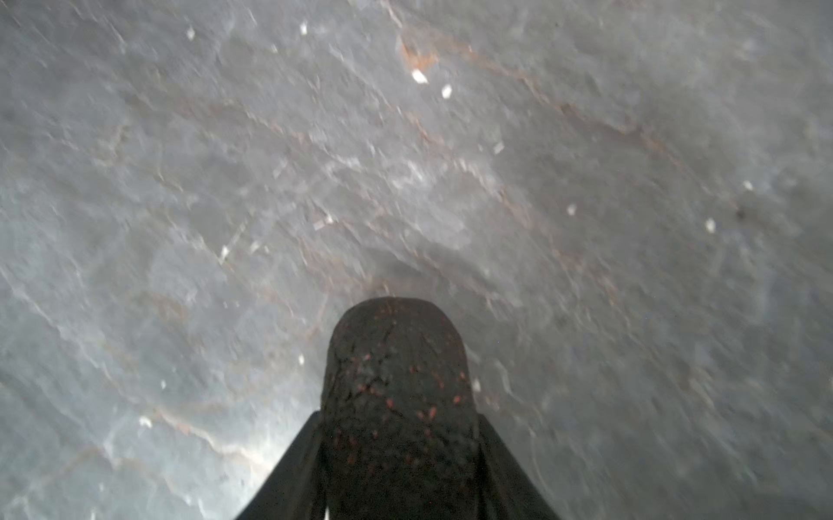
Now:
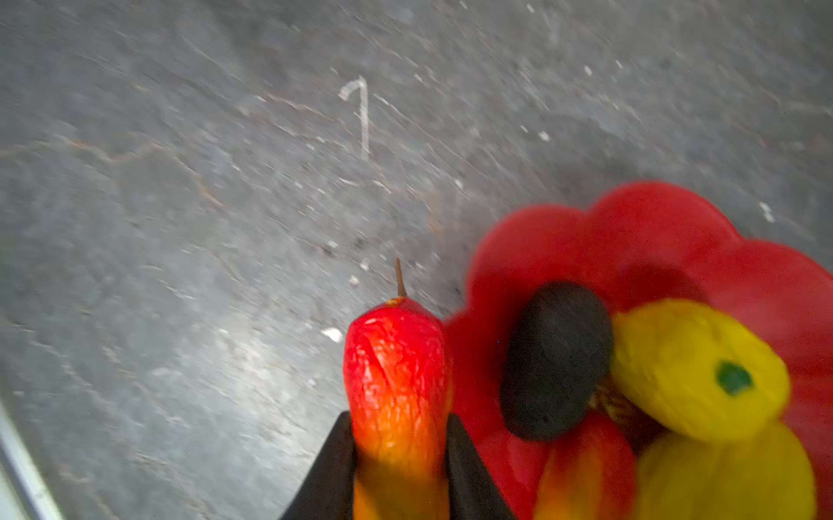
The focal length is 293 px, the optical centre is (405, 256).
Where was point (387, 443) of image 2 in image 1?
moved
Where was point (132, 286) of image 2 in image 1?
out of view
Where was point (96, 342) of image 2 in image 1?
out of view
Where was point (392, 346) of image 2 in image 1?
moved
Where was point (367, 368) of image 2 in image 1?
moved
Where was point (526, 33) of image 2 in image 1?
[697, 286]
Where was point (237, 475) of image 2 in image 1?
out of view
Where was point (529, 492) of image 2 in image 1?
out of view
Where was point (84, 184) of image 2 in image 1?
out of view
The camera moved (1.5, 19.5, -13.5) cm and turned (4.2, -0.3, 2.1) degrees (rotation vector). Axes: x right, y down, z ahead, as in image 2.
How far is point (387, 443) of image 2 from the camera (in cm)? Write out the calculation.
Same point in image 1: it moved, so can't triangulate
Depth by eye ≈ 6.7 cm
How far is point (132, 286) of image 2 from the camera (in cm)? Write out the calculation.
Same point in image 1: out of view, so can't triangulate
Depth by eye ≈ 21.8 cm
